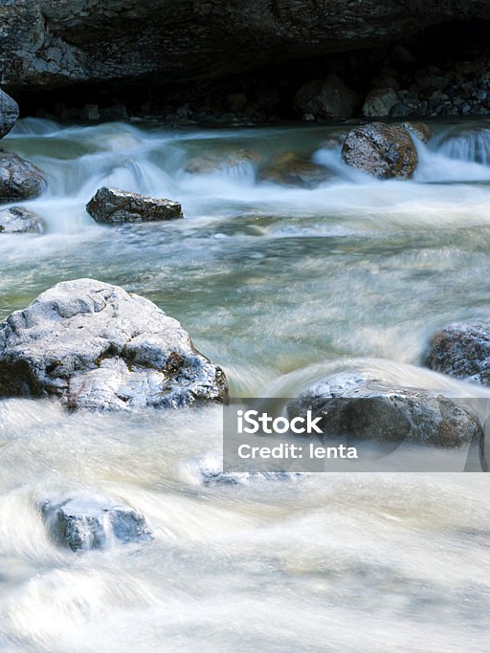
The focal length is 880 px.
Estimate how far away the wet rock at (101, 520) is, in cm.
272.3
